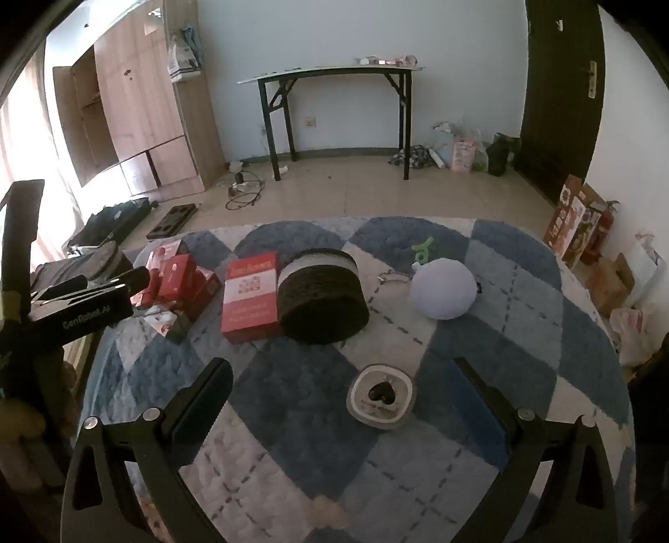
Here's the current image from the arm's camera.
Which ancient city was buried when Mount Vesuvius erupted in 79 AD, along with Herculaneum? Pompeii
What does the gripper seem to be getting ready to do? Pick up or sort small objects
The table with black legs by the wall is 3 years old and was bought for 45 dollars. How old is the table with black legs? The table with black legs is 3 years old.
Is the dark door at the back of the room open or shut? Shut
What is the direct line distance between the red-and-white box at pixel (x=251, y=297) and the small white dish at pixel (x=381, y=397)? 0.156 m
What distance separates the pale ball at pixel (x=443, y=288) from the camera? 0.222 m
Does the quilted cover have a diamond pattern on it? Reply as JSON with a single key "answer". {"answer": "yes"}
